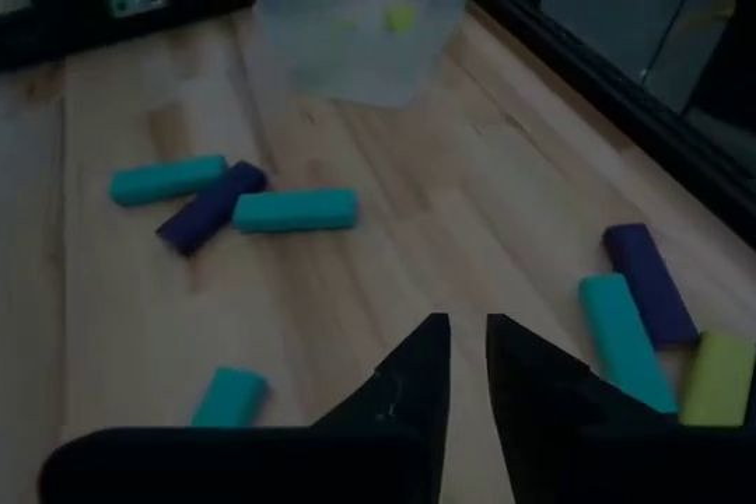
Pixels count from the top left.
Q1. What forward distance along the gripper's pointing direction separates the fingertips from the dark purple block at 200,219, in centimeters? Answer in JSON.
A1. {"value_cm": 18.0}

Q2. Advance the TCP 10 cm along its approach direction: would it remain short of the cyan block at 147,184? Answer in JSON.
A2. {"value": true}

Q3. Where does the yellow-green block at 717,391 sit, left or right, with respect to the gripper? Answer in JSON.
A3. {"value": "right"}

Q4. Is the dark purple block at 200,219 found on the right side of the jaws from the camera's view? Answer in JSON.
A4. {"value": false}

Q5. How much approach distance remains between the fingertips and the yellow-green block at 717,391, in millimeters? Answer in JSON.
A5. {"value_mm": 77}

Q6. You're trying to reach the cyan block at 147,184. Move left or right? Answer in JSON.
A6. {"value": "left"}

